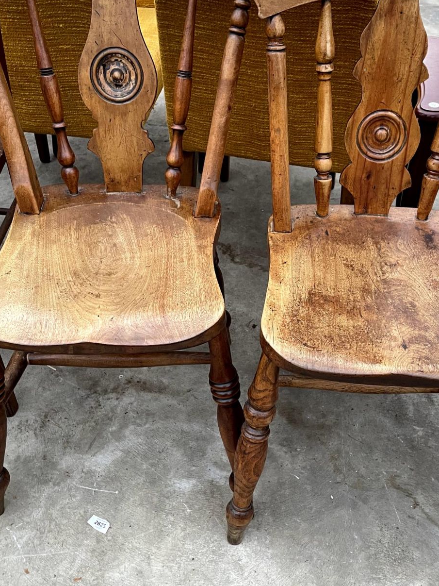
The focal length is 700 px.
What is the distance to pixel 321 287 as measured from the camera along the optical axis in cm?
120

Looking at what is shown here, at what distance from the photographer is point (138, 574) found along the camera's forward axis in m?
1.36

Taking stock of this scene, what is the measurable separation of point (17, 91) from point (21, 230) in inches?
24.9

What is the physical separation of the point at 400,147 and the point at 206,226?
0.39 meters

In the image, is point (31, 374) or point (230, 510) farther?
point (31, 374)

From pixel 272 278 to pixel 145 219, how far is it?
0.30 m

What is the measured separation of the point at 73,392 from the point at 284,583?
681 millimetres

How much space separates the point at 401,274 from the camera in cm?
123

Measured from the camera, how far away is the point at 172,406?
1672mm

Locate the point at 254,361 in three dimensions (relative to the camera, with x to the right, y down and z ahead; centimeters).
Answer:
(9, 17, 177)

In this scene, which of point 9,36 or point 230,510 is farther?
point 9,36

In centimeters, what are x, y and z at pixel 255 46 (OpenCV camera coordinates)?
(8, -55, 156)

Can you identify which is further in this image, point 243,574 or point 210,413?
point 210,413

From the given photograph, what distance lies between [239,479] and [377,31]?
2.76 feet

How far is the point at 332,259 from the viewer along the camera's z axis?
126 centimetres

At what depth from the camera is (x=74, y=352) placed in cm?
114

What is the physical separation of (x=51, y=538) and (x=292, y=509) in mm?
485

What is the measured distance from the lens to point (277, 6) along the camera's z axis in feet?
3.79

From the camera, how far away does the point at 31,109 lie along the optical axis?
1.83 metres

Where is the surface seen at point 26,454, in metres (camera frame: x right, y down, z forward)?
(-0.42, 0.35, 1.57)

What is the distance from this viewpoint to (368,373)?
1.06 m
